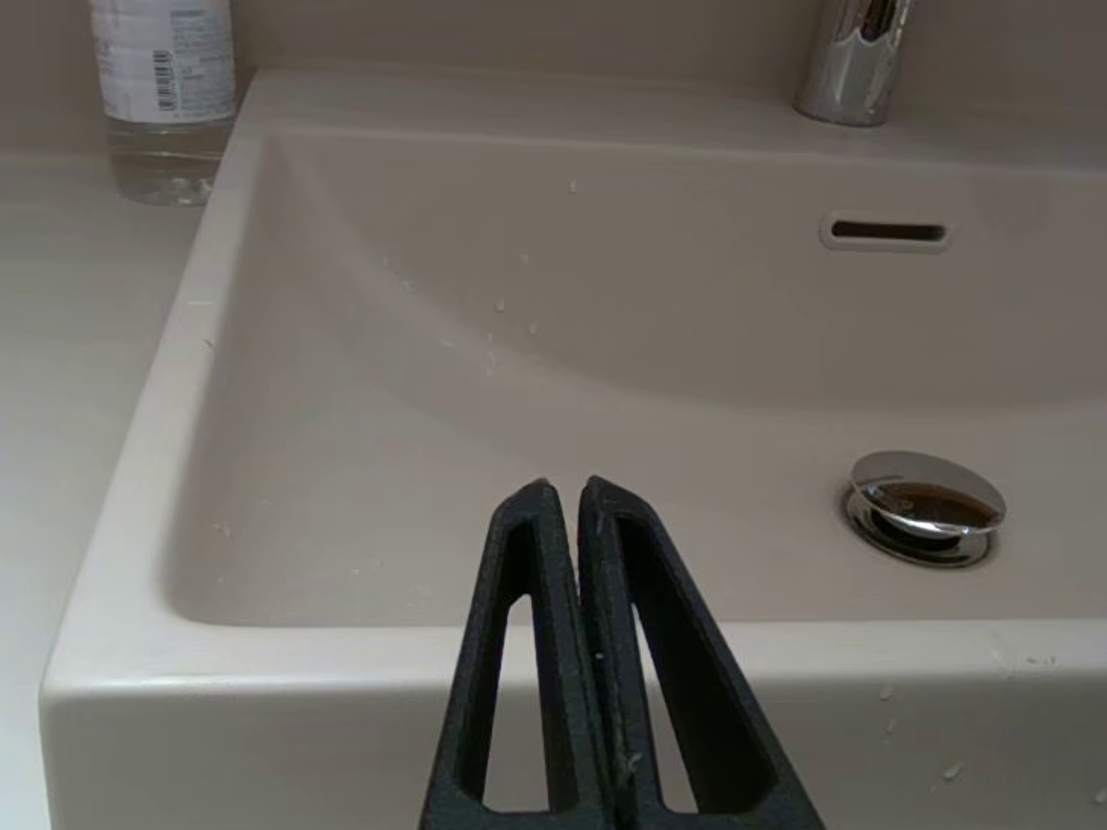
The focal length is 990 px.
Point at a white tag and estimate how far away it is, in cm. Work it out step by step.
Pixel: (167, 65)
Edges: (97, 62), (233, 62)
Apparent span = 233 - 97 = 136 px
Real span ~ 6.3 cm
Depth = focal length * real span / apparent span = 990 * 6.3 / 136 = 45.9 cm
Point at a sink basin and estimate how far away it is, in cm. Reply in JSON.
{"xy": [536, 277], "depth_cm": 47.7}
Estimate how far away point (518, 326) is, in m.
0.485
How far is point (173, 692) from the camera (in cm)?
17.5
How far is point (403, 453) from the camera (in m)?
0.383
